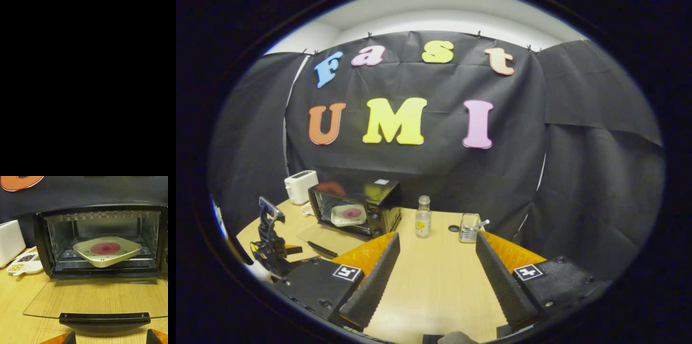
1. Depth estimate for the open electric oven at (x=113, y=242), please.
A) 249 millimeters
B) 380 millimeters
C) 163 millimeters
B) 380 millimeters
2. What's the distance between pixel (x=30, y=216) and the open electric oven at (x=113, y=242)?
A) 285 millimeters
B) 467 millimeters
B) 467 millimeters
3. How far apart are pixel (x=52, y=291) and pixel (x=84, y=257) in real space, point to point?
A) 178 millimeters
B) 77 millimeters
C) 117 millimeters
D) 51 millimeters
C) 117 millimeters
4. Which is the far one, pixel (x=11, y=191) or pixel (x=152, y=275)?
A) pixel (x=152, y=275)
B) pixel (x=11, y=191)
B) pixel (x=11, y=191)
